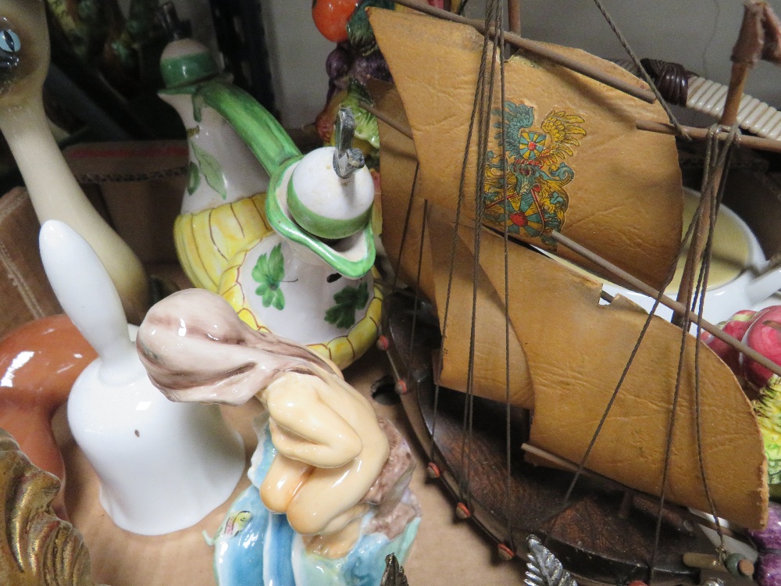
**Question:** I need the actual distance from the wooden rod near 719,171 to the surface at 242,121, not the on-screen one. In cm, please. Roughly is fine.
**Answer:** 25 cm

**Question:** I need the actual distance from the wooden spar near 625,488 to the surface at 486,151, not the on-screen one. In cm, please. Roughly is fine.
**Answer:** 16 cm

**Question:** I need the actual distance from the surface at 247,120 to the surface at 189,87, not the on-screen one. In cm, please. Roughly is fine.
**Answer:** 4 cm

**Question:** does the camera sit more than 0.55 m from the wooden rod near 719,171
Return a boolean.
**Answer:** false

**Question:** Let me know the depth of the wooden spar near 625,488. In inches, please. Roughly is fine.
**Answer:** 15 in

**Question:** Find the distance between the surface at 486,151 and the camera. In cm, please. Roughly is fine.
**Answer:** 34 cm

